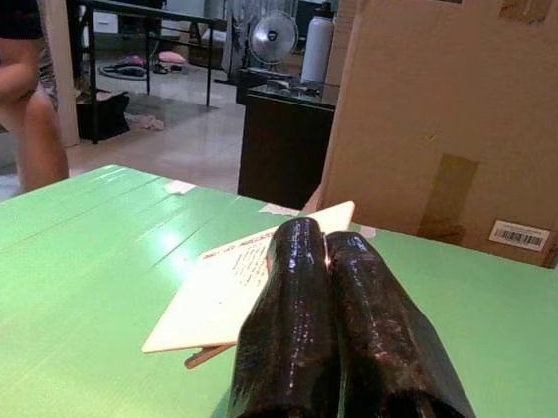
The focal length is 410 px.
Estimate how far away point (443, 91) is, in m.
0.470
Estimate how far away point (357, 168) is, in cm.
52.9
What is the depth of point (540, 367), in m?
0.317
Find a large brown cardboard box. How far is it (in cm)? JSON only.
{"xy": [470, 126], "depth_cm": 47.8}
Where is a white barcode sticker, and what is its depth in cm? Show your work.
Pixel: (505, 232)
Edge pixels: (493, 229), (545, 241)
Size in the image = √((545 − 493)² + (241 − 229)²) = 53 px
Physical size ≈ 6.6 cm
Distance from the camera = focal length × physical size / size in the image = 410 × 6.6 / 53 = 51.1 cm
